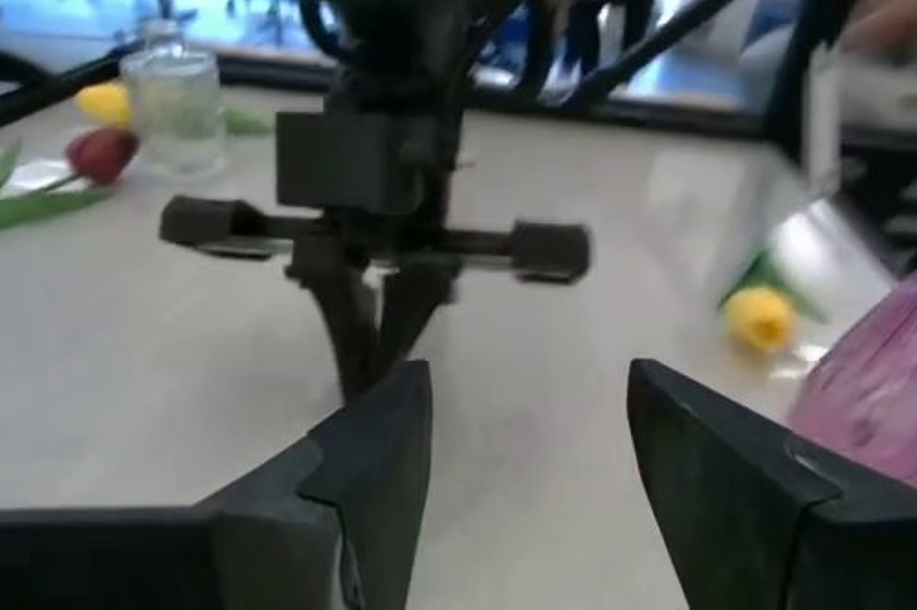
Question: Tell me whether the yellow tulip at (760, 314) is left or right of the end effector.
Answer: For the yellow tulip at (760, 314), it's right.

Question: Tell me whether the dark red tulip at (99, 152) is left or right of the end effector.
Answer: For the dark red tulip at (99, 152), it's left.

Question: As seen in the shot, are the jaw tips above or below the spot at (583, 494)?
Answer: The jaw tips appear above the spot at (583, 494) in the shot.

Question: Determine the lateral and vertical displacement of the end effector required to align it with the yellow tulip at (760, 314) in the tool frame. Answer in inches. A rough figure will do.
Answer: Shift 6 inches right and 3 inches down.

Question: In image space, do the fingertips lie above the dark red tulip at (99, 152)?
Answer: No.

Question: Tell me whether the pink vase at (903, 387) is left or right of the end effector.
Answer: For the pink vase at (903, 387), it's right.

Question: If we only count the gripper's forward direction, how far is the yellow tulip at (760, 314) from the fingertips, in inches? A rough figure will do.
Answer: I'd say 8 inches.

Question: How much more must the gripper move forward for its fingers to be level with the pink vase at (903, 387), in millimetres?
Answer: About 115 millimetres along the axis.

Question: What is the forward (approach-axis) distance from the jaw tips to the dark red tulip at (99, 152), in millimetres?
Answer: 328 millimetres along the approach axis.

